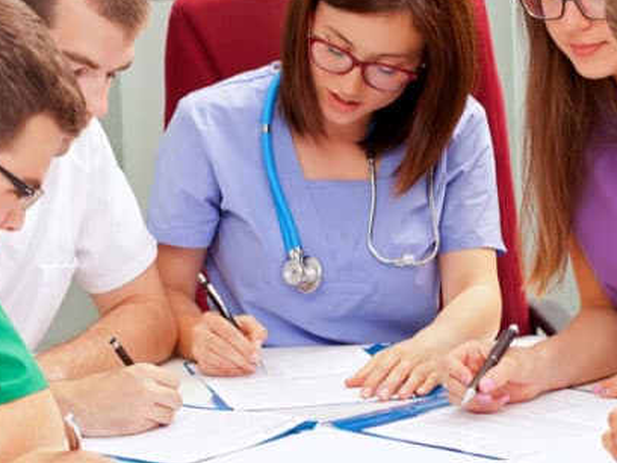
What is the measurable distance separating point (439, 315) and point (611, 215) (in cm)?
30

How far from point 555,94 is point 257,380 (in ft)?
1.91

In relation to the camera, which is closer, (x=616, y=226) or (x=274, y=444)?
(x=274, y=444)

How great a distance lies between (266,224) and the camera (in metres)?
2.24

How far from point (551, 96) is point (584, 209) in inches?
6.6

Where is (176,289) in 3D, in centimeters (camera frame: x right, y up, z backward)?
(-21, -9, -229)

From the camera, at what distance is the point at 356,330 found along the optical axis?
226cm

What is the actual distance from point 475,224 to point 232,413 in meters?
0.63

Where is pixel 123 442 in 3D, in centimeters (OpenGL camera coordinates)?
(-22, -25, -171)

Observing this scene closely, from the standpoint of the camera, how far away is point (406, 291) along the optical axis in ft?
7.38

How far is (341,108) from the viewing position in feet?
7.15

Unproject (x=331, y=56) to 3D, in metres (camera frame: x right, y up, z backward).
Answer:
(0.03, 0.26, -2.15)

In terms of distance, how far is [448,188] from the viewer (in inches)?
91.0

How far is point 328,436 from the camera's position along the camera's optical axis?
172 centimetres

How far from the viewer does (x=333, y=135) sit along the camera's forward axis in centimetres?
228

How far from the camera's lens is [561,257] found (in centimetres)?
211

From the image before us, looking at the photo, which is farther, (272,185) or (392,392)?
(272,185)

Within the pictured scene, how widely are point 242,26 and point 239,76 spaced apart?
6.2 inches

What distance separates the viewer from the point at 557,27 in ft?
6.46

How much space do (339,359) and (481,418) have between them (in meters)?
0.35

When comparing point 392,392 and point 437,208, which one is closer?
point 392,392
